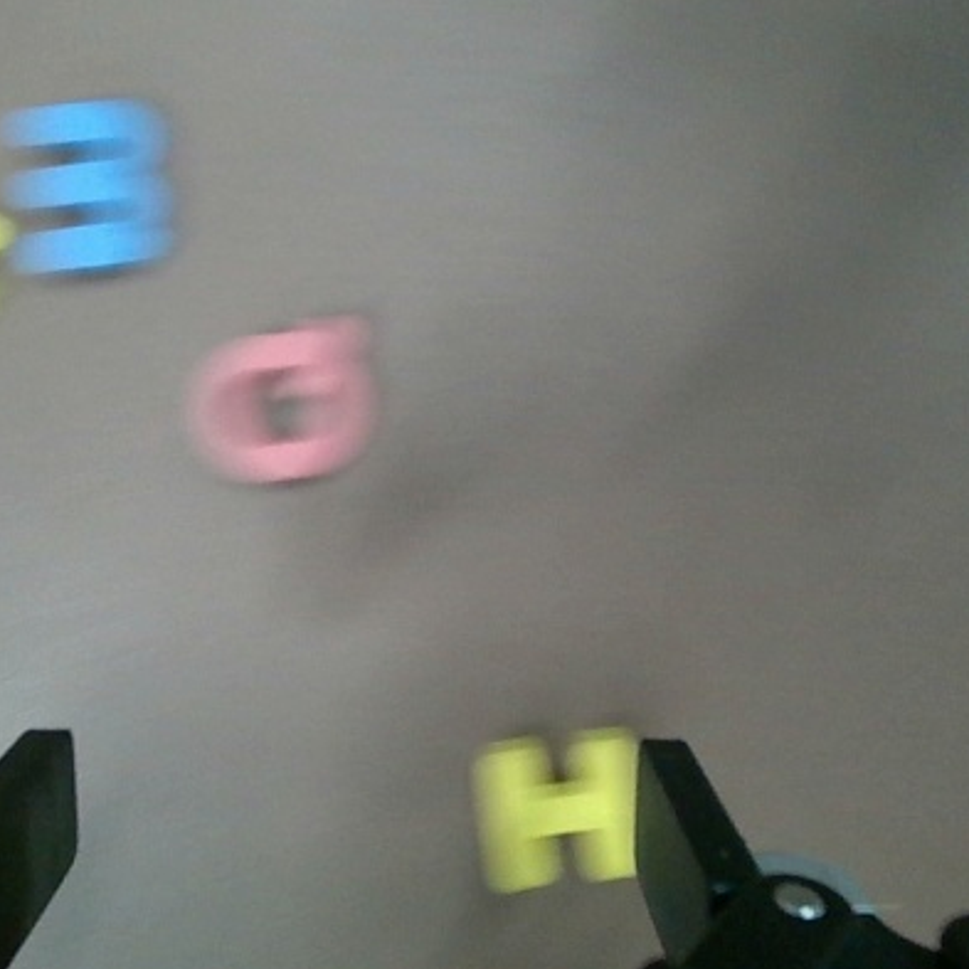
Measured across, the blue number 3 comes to 3.6 cm.
